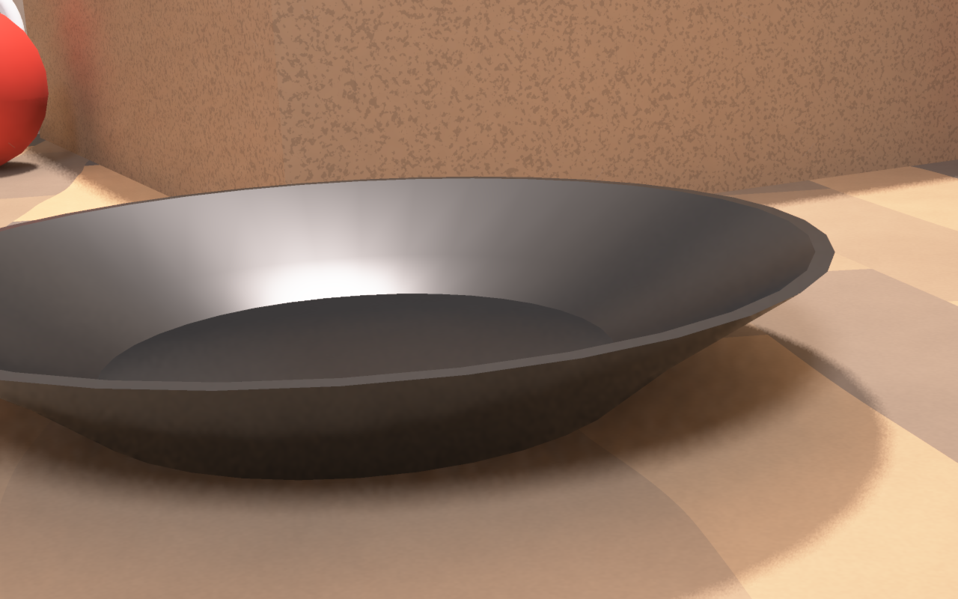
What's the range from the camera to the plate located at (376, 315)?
about 243 mm
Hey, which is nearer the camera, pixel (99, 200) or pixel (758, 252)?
pixel (758, 252)
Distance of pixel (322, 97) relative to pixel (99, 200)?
about 147 mm
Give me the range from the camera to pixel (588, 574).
about 140 mm
